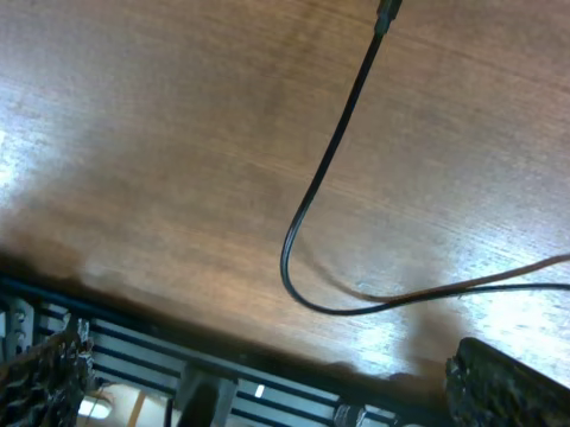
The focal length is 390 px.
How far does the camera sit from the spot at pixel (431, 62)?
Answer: 0.232 meters.
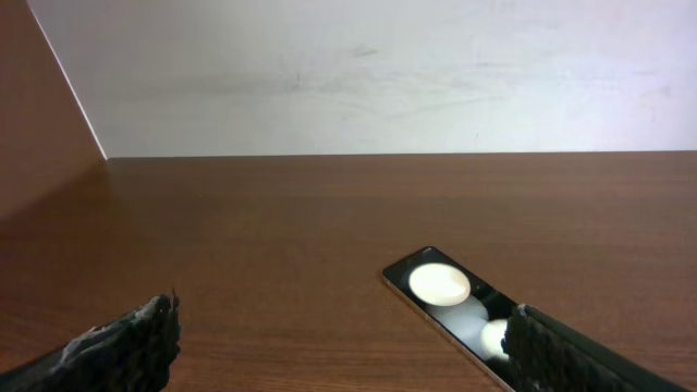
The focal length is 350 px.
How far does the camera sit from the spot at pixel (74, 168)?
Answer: 0.624 meters.
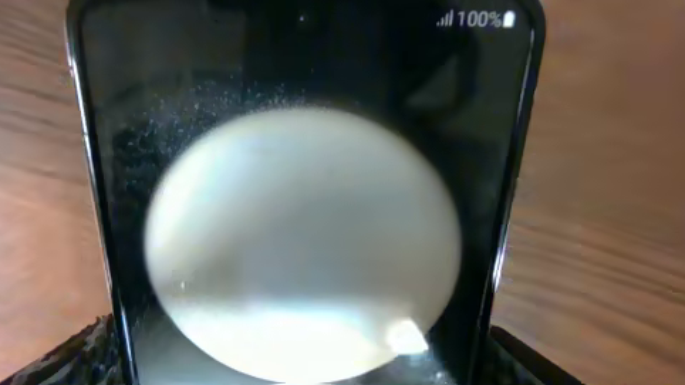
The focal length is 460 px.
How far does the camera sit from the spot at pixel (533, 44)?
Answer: 0.072 meters.
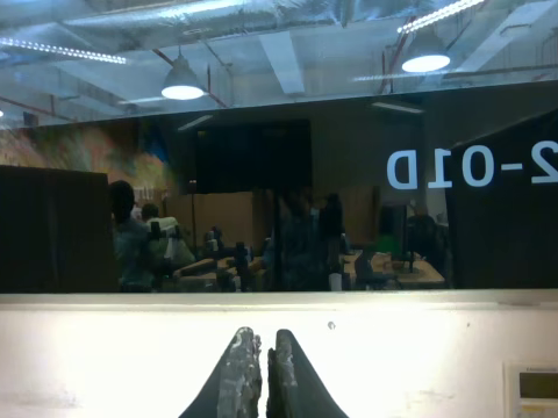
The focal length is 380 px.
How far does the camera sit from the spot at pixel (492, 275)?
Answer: 0.812 meters.
